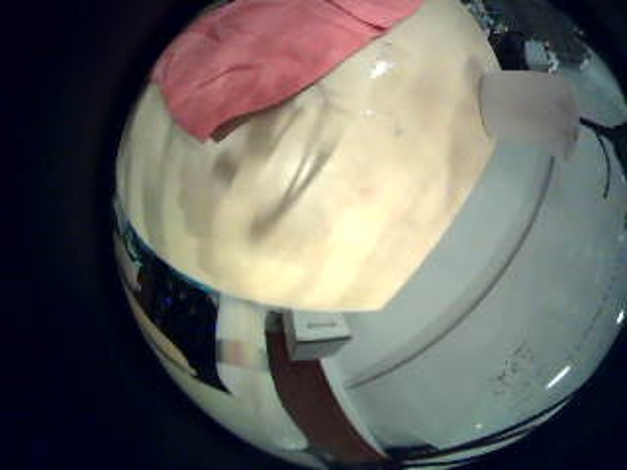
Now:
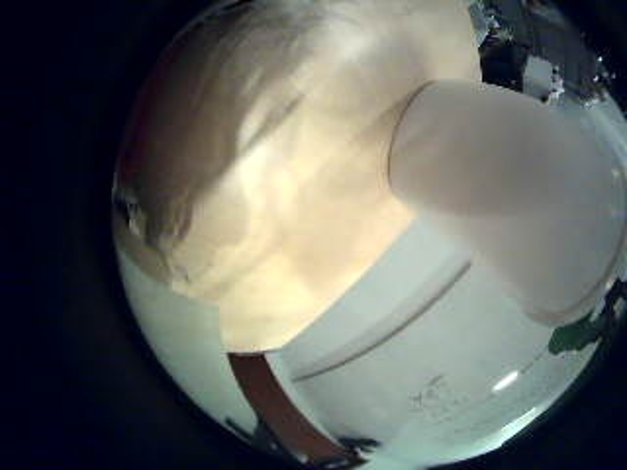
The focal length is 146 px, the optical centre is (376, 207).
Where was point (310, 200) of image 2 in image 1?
[460, 113]
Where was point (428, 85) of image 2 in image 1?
[484, 77]
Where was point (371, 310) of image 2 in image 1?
[447, 288]
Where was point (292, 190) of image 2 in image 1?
[457, 106]
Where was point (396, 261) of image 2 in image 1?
[467, 235]
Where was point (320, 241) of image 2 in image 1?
[460, 141]
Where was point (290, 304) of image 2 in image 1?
[432, 204]
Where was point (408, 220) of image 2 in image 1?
[488, 154]
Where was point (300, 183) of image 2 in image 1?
[459, 104]
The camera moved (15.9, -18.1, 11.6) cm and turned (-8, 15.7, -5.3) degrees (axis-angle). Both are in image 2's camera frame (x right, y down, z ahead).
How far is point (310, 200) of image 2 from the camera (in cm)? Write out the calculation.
In image 1: (460, 113)
Lens distortion: too large to triangulate
Depth ≈ 10.8 cm
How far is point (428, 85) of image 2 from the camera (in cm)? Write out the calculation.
In image 1: (484, 77)
Lens distortion: too large to triangulate
Depth ≈ 10.2 cm
